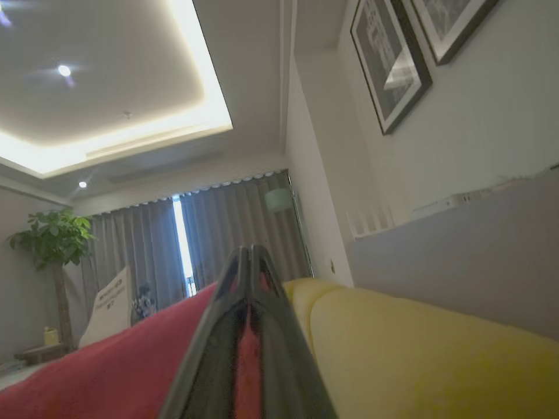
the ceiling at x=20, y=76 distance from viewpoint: 6.2 feet
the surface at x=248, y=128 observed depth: 10.6 feet
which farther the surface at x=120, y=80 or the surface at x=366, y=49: the surface at x=120, y=80
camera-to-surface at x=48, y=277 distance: 9.4 feet
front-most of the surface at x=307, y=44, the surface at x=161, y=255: the surface at x=307, y=44
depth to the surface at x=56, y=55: 6.1 feet
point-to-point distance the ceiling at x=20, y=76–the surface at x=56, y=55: 1.2 feet
